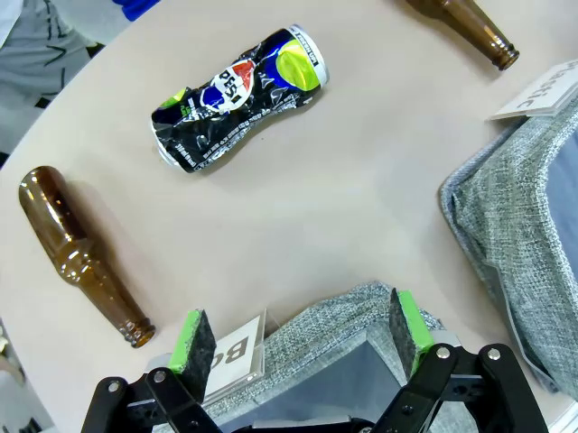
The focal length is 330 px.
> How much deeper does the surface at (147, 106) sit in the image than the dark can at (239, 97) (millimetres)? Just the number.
64
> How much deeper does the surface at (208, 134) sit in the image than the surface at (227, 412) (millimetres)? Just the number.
77
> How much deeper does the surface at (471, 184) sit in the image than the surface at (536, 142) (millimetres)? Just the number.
59
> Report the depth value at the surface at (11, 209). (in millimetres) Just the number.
301
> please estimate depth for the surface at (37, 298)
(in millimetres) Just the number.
282
